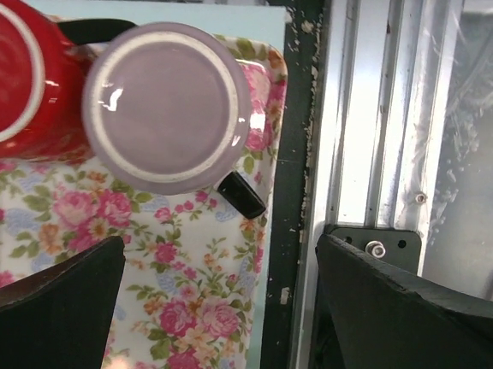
[request] How far must the fingertips go to be at the red mug?
1) 12.7 cm 2) 20.0 cm 3) 49.1 cm 4) 31.3 cm
[reply] 1
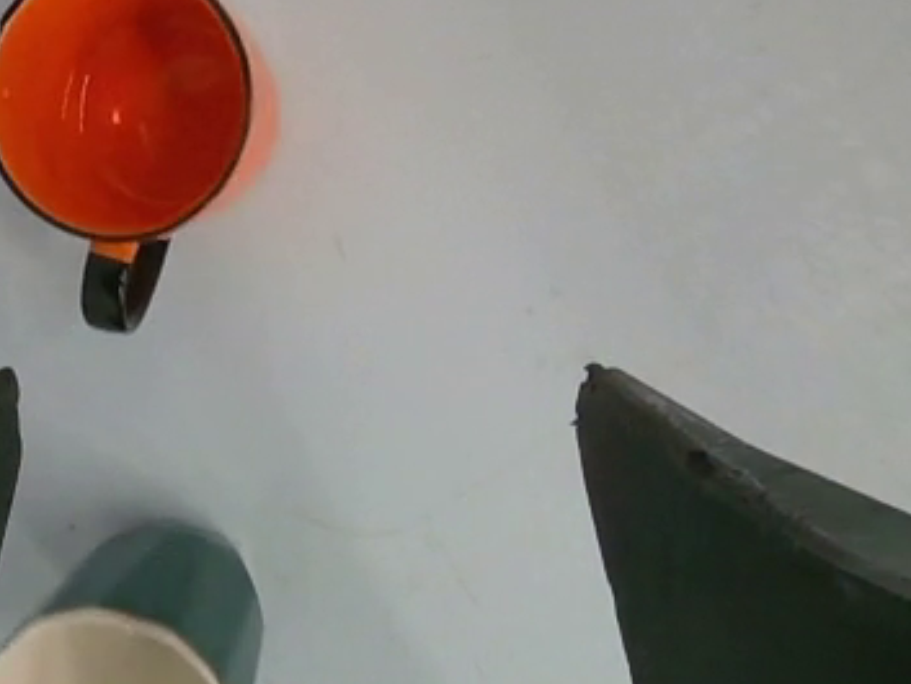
[request] How far must the fingertips go to be at the orange mug?
1) 16.2 cm 2) 26.7 cm
[reply] 2
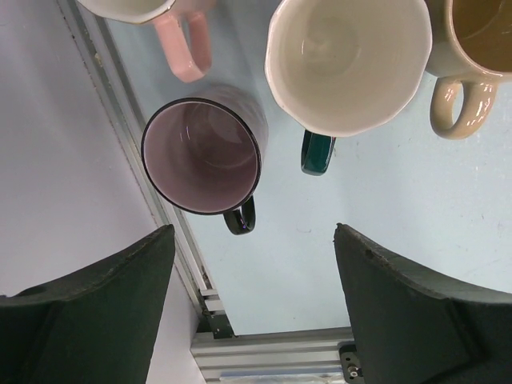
[request] How far must the fingertips go to be at the pink mug near (189, 62)?
1) 20.9 cm 2) 10.9 cm
[reply] 2
